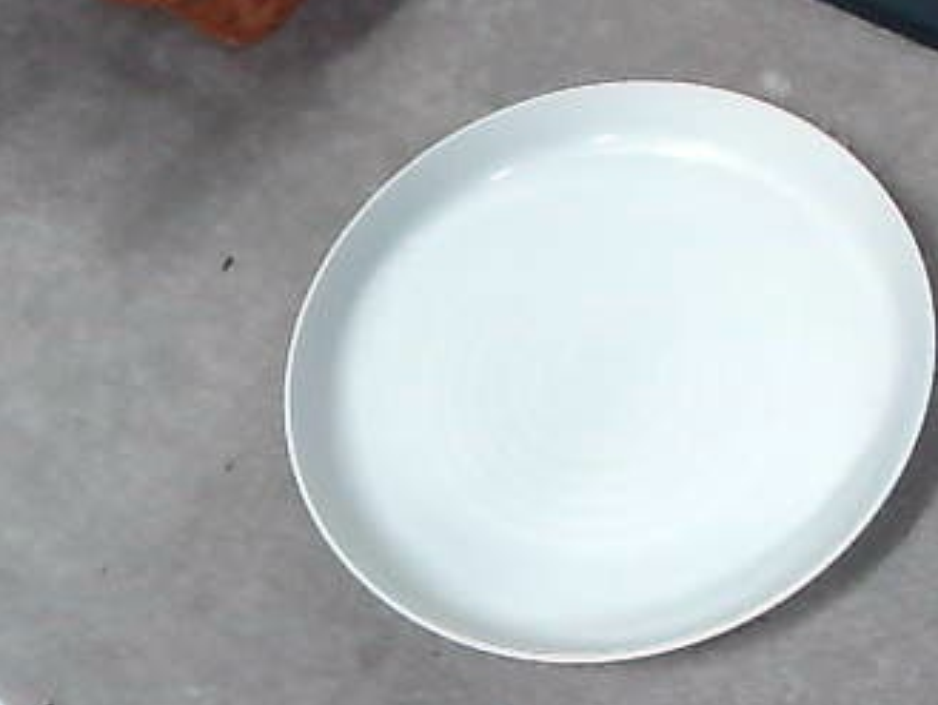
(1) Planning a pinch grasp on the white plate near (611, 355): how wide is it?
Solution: 18.4 cm.
